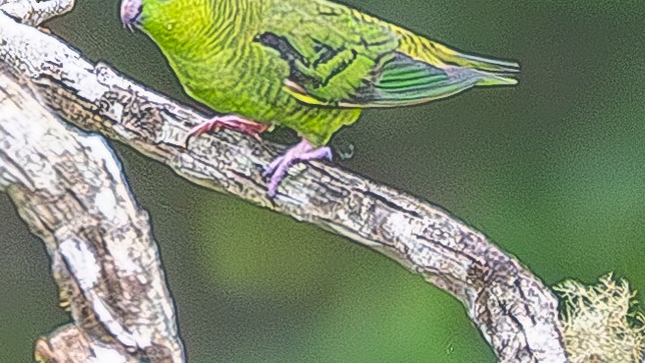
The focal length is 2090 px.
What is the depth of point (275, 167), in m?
0.86
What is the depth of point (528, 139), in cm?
93.2
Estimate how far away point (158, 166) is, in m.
0.88
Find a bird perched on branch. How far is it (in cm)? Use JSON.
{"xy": [289, 58], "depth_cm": 84.3}
